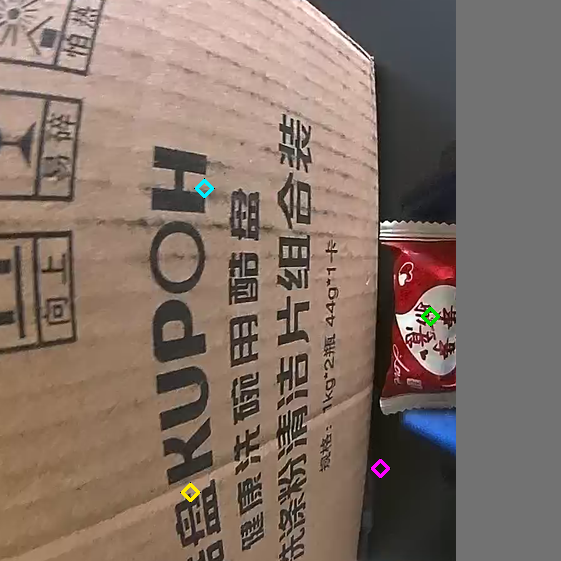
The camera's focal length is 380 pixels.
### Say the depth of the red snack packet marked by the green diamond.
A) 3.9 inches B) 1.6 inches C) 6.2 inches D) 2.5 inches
A

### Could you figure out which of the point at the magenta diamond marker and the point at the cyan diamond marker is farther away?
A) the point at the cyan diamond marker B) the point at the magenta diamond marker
B

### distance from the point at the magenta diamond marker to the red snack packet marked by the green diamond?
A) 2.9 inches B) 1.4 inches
A

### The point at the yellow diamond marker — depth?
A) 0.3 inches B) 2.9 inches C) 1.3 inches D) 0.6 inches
B

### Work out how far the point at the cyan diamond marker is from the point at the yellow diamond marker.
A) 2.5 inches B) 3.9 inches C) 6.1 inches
A

